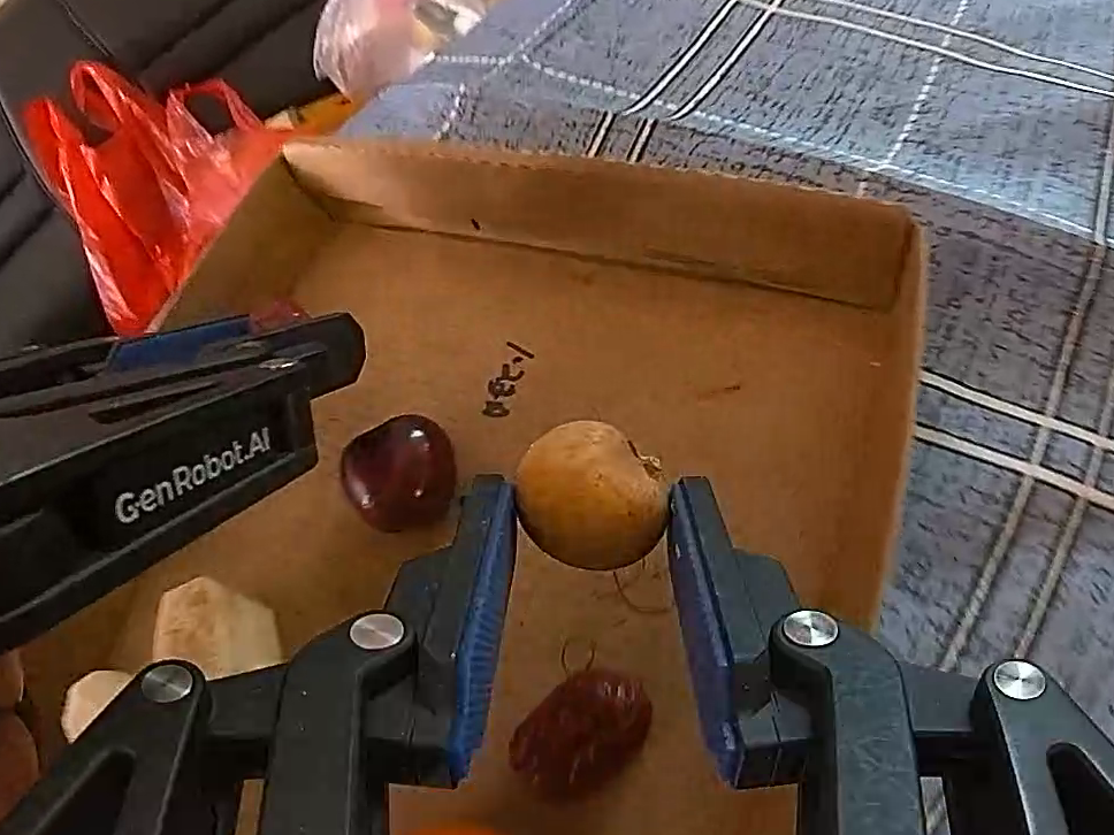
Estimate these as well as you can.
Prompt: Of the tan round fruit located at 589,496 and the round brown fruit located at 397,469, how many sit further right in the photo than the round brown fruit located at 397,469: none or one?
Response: One.

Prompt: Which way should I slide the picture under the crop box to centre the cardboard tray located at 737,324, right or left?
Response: Left.

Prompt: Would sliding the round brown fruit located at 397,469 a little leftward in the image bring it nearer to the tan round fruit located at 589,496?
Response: No.

